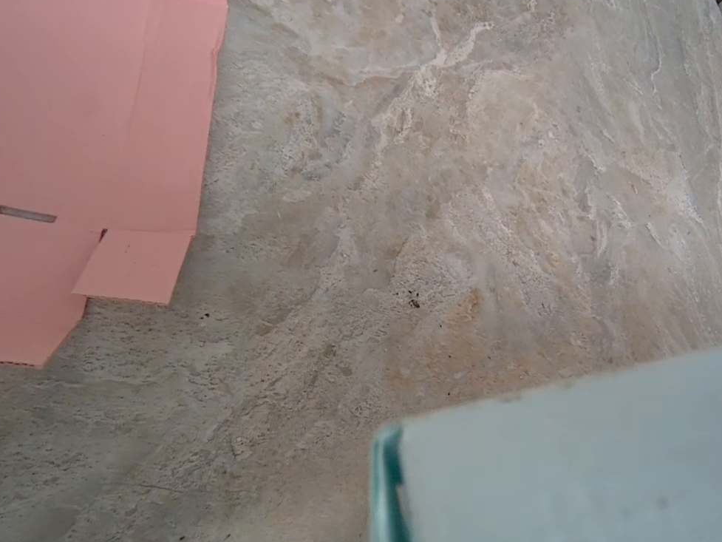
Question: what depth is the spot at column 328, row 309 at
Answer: 27.0 cm

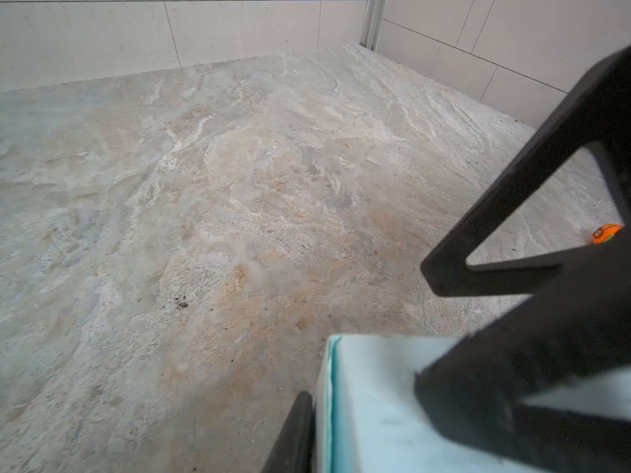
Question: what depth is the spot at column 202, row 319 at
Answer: 18.1 cm

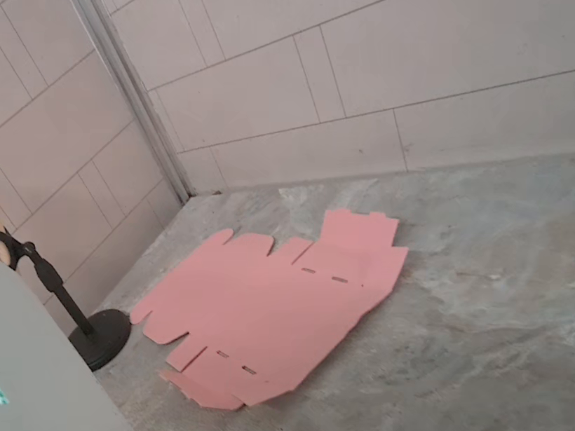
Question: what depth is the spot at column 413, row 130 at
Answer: 71.8 cm

